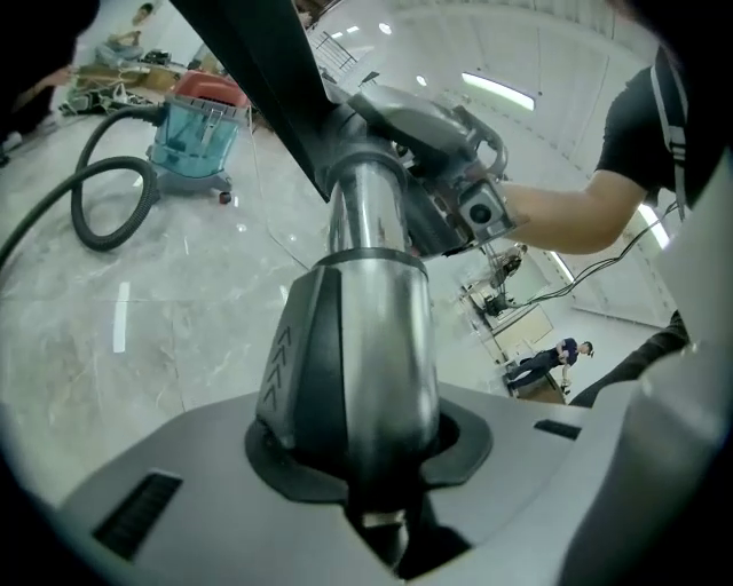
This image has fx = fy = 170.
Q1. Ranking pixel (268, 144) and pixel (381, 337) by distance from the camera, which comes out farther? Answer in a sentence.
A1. Pixel (268, 144) is farther.

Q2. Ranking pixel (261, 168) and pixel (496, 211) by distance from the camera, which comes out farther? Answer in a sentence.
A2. Pixel (261, 168) is farther.

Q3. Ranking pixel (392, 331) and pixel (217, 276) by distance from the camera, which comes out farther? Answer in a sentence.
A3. Pixel (217, 276) is farther.

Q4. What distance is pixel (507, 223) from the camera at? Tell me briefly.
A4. Looks like 116 millimeters.

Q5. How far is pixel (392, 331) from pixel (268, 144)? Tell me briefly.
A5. Approximately 2278 millimeters.

